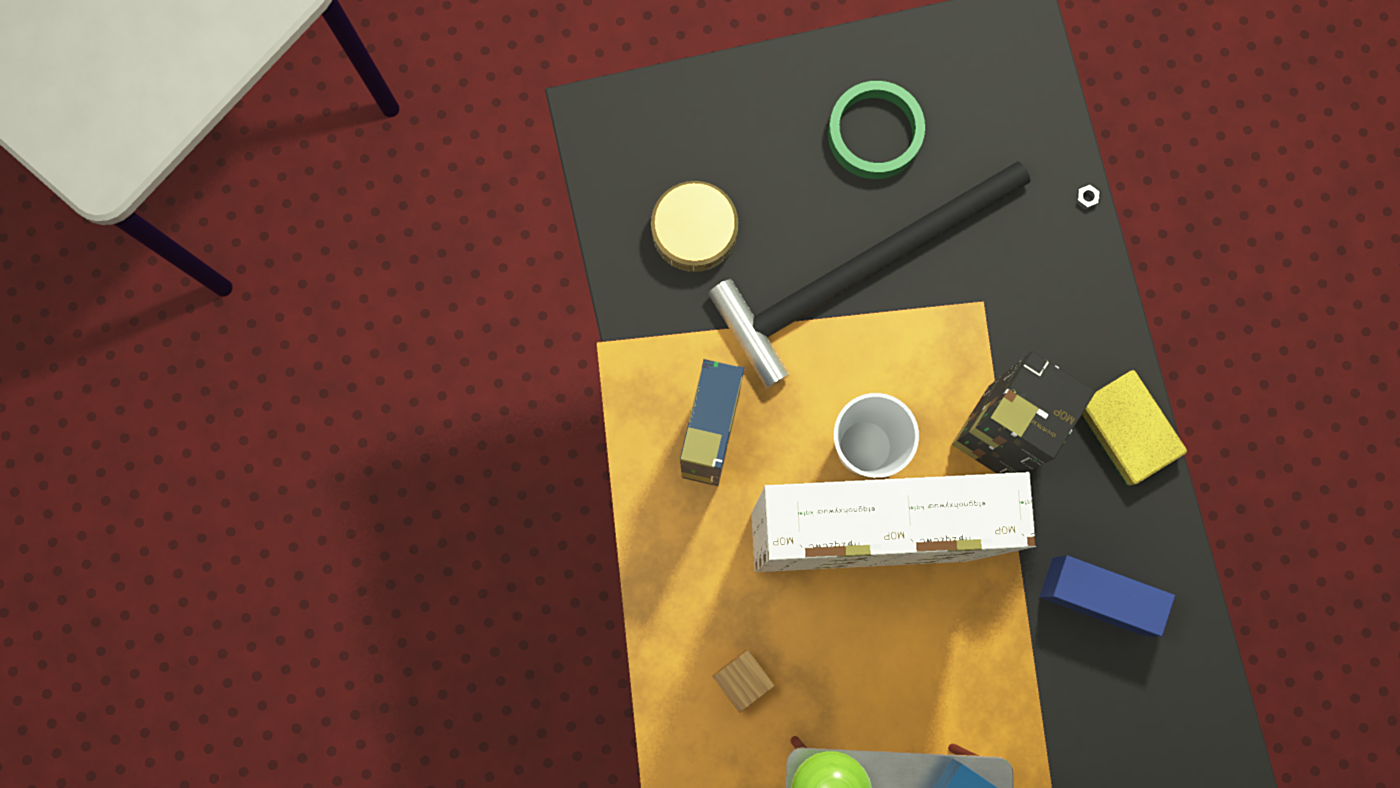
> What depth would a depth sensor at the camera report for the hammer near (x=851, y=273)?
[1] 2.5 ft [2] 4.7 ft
2
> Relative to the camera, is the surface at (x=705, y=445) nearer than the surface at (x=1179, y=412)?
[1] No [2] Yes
2
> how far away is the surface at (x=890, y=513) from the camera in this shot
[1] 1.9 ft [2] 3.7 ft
2
